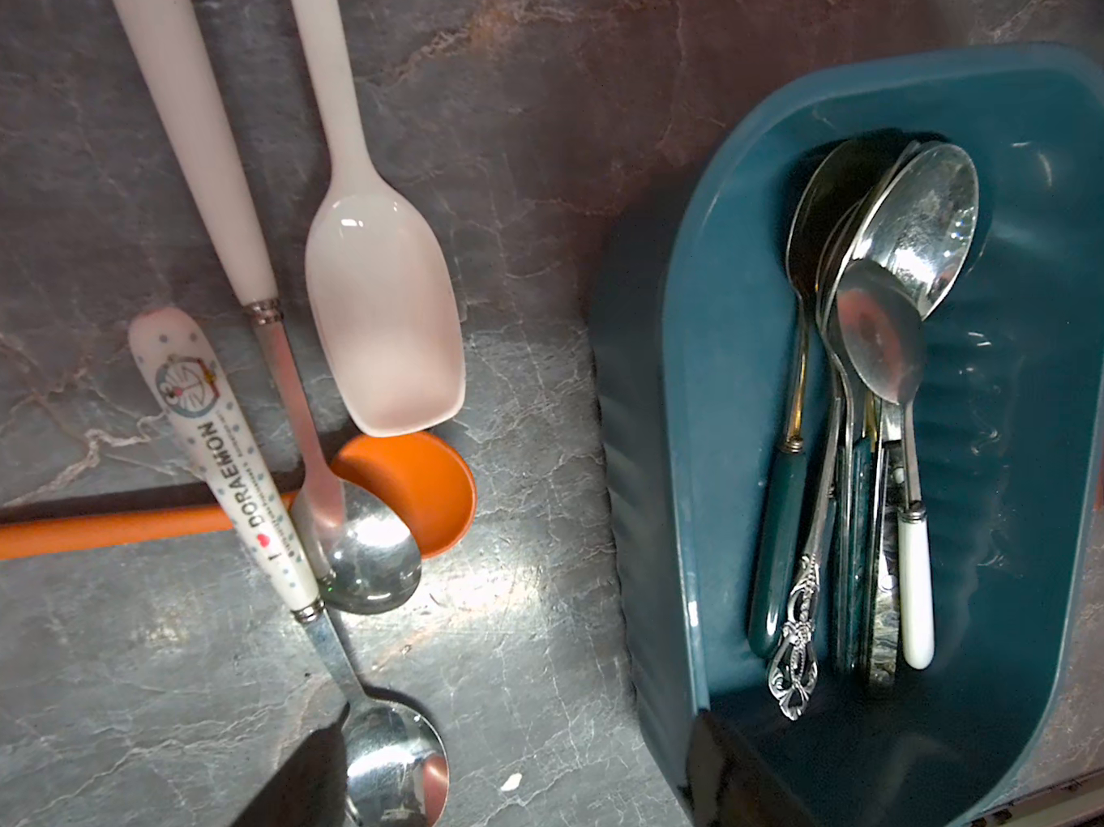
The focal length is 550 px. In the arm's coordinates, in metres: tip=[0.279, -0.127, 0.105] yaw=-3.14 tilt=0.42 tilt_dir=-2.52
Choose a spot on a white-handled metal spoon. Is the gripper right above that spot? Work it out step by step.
White-handled metal spoon: pixel (289, 383)
Spot straight below the gripper: (433, 559)
Offset right in the picture ~ -0.036 m
Offset up in the picture ~ 0.052 m
Picture right, in the arm's axes = (cos(yaw), sin(yaw)) = (cos(-3.14), sin(-3.14)) = (-1.000, -0.002)
Picture up, in the arm's axes = (-sin(yaw), cos(yaw)) = (0.002, -1.000)
Move = offset right * picture right + offset up * picture up = -0.036 * (-1.000, -0.002) + 0.052 * (0.002, -1.000) = (0.036, -0.052) m
Goal = tip + move = (0.279, -0.127) + (0.036, -0.052) = (0.315, -0.179) m
Distance to move = sqrt(0.036**2 + (-0.052)**2) = 0.063 m
Lined up (within 0.02 m)? 0.063 >= 0.02, so no
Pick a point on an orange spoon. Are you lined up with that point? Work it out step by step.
Orange spoon: pixel (407, 480)
Spot straight below the gripper: (433, 559)
Offset right in the picture ~ -0.006 m
Offset up in the picture ~ 0.024 m
Picture right, in the arm's axes = (cos(yaw), sin(yaw)) = (cos(-3.14), sin(-3.14)) = (-1.000, -0.002)
Picture up, in the arm's axes = (-sin(yaw), cos(yaw)) = (0.002, -1.000)
Move = offset right * picture right + offset up * picture up = -0.006 * (-1.000, -0.002) + 0.024 * (0.002, -1.000) = (0.006, -0.024) m
Goal = tip + move = (0.279, -0.127) + (0.006, -0.024) = (0.285, -0.151) m
Distance to move = sqrt(0.006**2 + (-0.024)**2) = 0.025 m
Lined up (within 0.02 m)? 0.025 >= 0.02, so no
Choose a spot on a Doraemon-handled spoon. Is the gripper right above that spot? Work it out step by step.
Doraemon-handled spoon: pixel (237, 464)
Spot straight below the gripper: (433, 559)
Offset right in the picture ~ -0.049 m
Offset up in the picture ~ 0.035 m
Picture right, in the arm's axes = (cos(yaw), sin(yaw)) = (cos(-3.14), sin(-3.14)) = (-1.000, -0.002)
Picture up, in the arm's axes = (-sin(yaw), cos(yaw)) = (0.002, -1.000)
Move = offset right * picture right + offset up * picture up = -0.049 * (-1.000, -0.002) + 0.035 * (0.002, -1.000) = (0.049, -0.035) m
Goal = tip + move = (0.279, -0.127) + (0.049, -0.035) = (0.328, -0.162) m
Distance to move = sqrt(0.049**2 + (-0.035)**2) = 0.060 m
Lined up (within 0.02 m)? 0.060 >= 0.02, so no
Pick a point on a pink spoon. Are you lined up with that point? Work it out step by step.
Pink spoon: pixel (378, 314)
Spot straight below the gripper: (433, 559)
Offset right in the picture ~ -0.012 m
Offset up in the picture ~ 0.069 m
Picture right, in the arm's axes = (cos(yaw), sin(yaw)) = (cos(-3.14), sin(-3.14)) = (-1.000, -0.002)
Picture up, in the arm's axes = (-sin(yaw), cos(yaw)) = (0.002, -1.000)
Move = offset right * picture right + offset up * picture up = -0.012 * (-1.000, -0.002) + 0.069 * (0.002, -1.000) = (0.012, -0.069) m
Goal = tip + move = (0.279, -0.127) + (0.012, -0.069) = (0.291, -0.196) m
Distance to move = sqrt(0.012**2 + (-0.069)**2) = 0.070 m
Lined up (within 0.02 m)? 0.070 >= 0.02, so no
